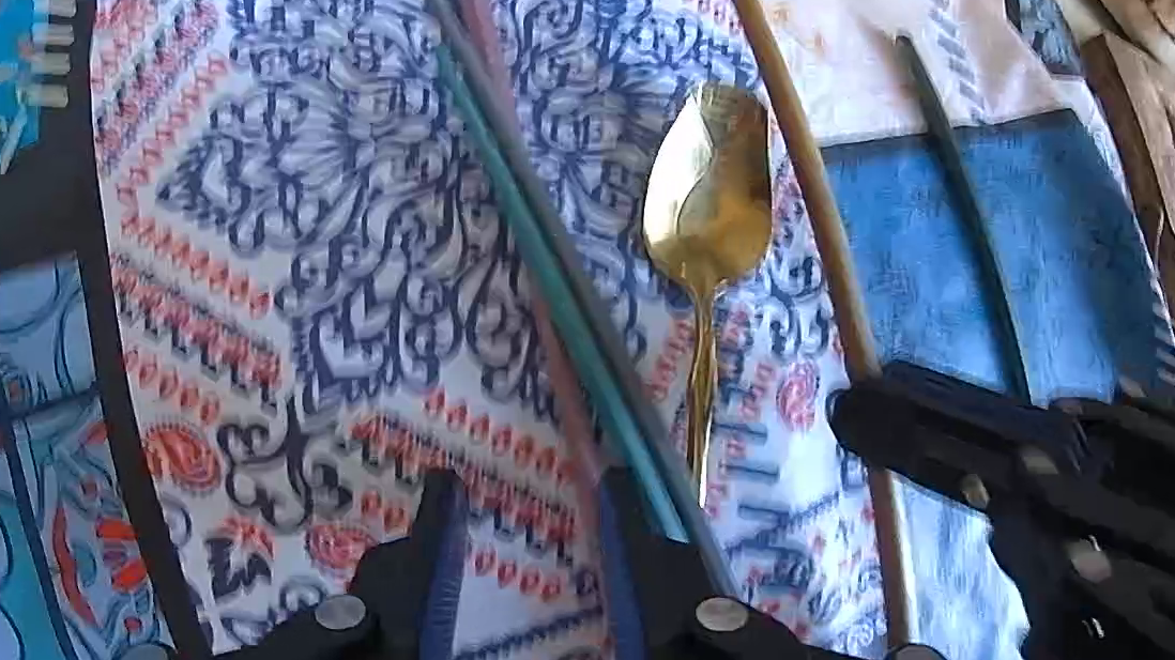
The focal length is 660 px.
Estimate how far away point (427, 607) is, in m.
0.08
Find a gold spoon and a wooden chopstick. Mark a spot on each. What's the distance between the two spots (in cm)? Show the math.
Gold spoon: at (706, 193), depth: about 14.1 cm
Wooden chopstick: at (784, 101), depth: about 16.1 cm
Gap in the image plane: about 4.3 cm
Depth gap = 16.1 - 14.1 = 2.0 cm
Straight-line distance = sqrt(gap in the image plane^2 + depth gap^2) = sqrt(4.3^2 + 2.0^2) = 4.7 cm
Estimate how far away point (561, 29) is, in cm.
15.2
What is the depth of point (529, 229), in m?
0.14
